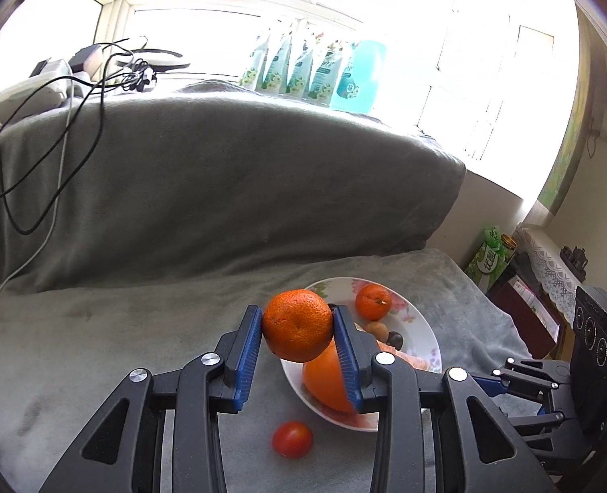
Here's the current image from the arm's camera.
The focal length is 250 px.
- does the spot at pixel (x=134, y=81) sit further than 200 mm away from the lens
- yes
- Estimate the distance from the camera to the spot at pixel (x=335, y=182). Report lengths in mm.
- 296 mm
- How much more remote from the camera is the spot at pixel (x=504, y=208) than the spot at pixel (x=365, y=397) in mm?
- 551 mm
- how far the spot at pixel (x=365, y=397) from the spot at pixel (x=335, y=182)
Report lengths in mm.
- 264 mm
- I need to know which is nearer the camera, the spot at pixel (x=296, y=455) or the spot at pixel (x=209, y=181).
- the spot at pixel (x=296, y=455)
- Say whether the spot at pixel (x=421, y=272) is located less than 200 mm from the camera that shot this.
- no
